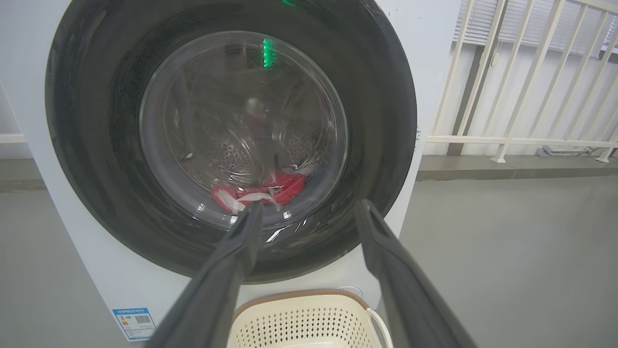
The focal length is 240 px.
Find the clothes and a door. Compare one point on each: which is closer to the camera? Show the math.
Clothes: at (271, 188), depth ≈ 48.1 cm
Door: at (386, 120), depth ≈ 33.0 cm
Comparison: 33.0 < 48.1
Closer: door
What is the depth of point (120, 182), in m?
0.32
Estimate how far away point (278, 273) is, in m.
0.42
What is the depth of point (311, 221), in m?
0.41
